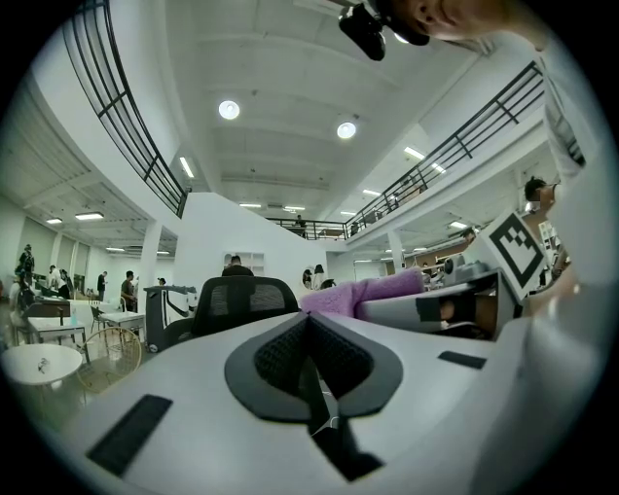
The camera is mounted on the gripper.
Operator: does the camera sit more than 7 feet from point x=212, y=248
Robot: Yes
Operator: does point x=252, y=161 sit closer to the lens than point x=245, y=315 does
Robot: No
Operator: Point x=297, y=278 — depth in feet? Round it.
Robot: Measured from the camera, point x=297, y=278 is 11 feet away.
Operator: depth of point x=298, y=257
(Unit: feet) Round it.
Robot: Point x=298, y=257 sits 12 feet from the camera.
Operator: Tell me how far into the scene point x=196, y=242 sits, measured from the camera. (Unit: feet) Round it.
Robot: Point x=196, y=242 has a depth from the camera of 10 feet.
